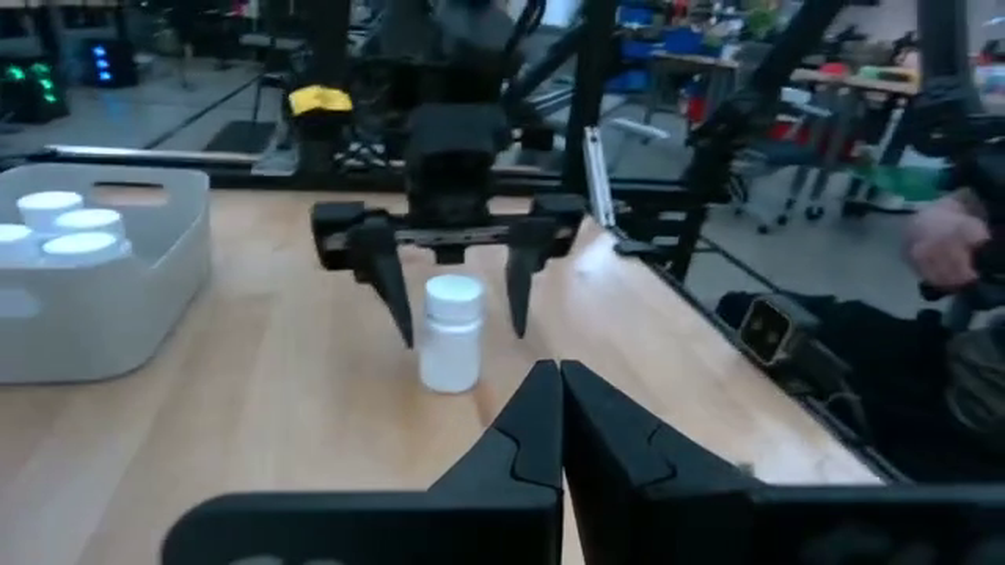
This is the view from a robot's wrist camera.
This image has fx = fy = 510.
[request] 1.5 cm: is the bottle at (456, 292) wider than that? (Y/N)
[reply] Y
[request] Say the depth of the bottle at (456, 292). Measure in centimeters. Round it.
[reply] I'd estimate 32 cm.
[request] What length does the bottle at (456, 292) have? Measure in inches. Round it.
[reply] around 3 in
